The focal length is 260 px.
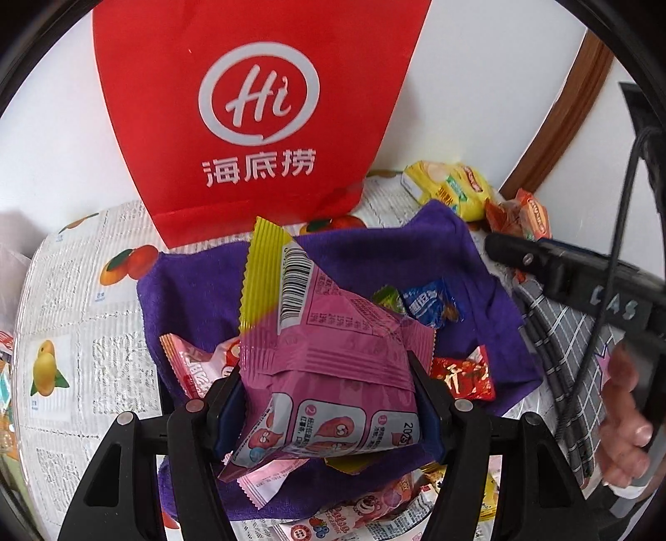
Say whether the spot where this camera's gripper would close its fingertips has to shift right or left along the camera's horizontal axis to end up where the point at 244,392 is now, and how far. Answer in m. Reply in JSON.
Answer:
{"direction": "left", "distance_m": 0.032}

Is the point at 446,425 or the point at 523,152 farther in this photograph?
the point at 523,152

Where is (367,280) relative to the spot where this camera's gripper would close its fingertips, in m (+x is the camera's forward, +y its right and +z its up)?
(0.115, 0.037, 0.044)

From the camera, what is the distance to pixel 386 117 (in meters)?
0.18

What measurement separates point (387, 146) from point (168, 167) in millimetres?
306

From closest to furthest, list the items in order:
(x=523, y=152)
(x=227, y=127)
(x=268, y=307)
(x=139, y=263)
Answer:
1. (x=268, y=307)
2. (x=227, y=127)
3. (x=139, y=263)
4. (x=523, y=152)

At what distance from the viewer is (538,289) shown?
260mm

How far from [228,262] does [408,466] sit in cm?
21.2

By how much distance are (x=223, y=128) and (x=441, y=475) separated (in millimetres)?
311

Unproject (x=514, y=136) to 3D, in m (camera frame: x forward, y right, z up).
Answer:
(0.351, 0.379, 0.314)

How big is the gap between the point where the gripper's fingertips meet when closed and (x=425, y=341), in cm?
5.3

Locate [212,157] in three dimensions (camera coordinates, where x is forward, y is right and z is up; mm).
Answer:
(163, -90, 102)

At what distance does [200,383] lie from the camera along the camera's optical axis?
5.14 inches

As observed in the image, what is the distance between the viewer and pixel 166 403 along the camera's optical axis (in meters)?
0.14

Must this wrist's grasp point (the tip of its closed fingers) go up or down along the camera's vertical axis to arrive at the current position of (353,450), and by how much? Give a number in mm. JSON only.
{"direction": "down", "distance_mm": 22}

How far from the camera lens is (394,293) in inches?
6.76

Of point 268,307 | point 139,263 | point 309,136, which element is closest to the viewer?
point 268,307

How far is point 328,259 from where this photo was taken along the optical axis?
238 millimetres

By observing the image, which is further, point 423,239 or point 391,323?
point 423,239

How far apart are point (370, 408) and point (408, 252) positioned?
211mm

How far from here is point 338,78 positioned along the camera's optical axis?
133mm

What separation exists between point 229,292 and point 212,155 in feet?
0.38

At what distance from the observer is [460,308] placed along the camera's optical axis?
0.24 m

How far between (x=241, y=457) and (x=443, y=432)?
0.07m

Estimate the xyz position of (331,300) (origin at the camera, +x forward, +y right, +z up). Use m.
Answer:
(0.098, 0.001, -0.004)

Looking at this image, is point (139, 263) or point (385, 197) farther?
point (385, 197)

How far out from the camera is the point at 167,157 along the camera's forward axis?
0.15 metres
